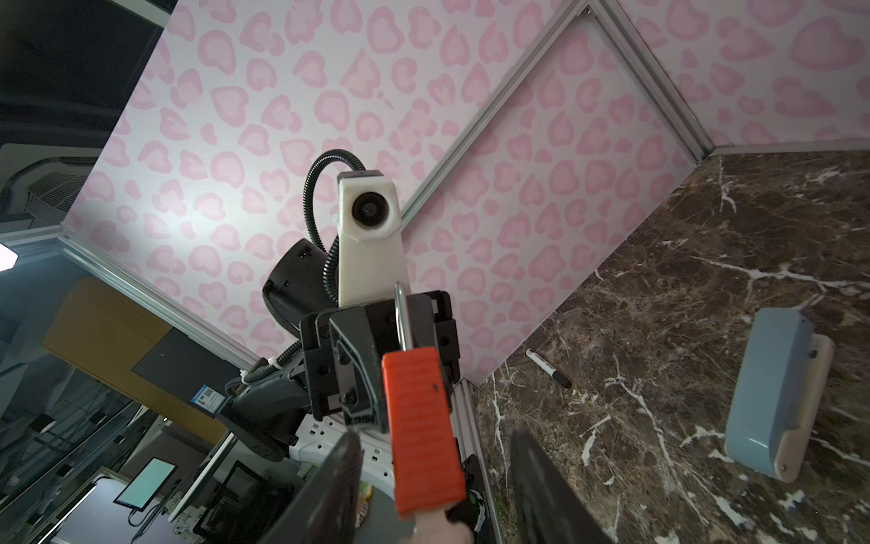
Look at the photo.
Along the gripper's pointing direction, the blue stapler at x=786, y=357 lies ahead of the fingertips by 15.8 cm.
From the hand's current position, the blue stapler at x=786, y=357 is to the right.
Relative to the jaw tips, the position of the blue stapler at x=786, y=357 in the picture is higher.
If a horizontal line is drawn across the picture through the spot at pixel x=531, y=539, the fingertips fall above it.
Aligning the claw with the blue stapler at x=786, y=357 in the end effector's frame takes 33.8 cm to the right and 10.9 cm down.
